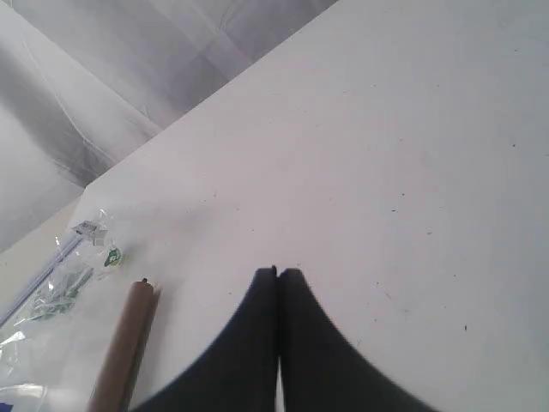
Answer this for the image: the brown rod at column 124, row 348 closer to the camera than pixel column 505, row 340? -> nope
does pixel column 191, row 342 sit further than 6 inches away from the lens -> yep
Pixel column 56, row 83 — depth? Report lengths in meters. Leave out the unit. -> 0.774
